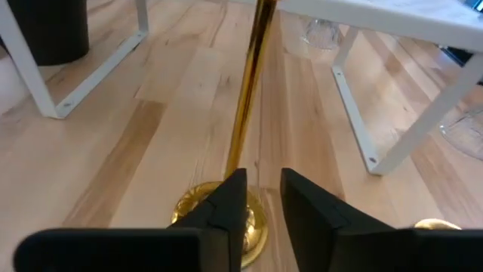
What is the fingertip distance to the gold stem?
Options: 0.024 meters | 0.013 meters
0.024 meters
